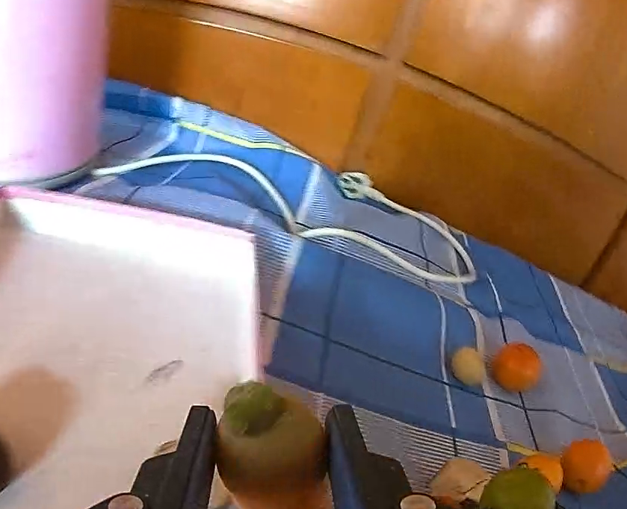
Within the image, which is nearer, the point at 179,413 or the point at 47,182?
the point at 179,413

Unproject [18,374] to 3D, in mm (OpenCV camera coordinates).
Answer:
(-145, 57, 187)

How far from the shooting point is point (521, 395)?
0.334 m

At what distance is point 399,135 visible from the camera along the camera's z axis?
1.685ft

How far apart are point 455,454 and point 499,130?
38.7cm

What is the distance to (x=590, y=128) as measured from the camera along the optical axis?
0.486m

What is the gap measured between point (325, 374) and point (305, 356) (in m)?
0.017

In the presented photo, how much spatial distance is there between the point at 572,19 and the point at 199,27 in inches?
16.82

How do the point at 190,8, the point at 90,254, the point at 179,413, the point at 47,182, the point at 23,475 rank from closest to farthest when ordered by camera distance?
the point at 23,475 → the point at 179,413 → the point at 90,254 → the point at 47,182 → the point at 190,8

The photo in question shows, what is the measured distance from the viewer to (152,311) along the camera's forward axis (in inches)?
10.15

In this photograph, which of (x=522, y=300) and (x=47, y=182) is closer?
(x=47, y=182)

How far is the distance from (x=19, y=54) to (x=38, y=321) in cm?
19.5

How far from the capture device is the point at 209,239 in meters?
0.296

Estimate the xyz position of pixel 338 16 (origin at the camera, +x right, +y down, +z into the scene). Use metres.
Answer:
(0.032, -0.257, 0.448)

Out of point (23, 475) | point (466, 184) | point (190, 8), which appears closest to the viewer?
point (23, 475)

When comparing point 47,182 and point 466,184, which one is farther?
point 466,184

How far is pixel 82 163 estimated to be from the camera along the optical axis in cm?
35.1

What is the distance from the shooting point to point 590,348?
446mm

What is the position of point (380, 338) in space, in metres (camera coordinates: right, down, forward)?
(0.048, 0.060, 0.325)

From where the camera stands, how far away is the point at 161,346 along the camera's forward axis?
0.238 m

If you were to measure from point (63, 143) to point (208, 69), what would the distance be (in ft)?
0.702

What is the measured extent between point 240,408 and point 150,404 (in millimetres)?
120

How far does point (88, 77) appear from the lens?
1.044ft
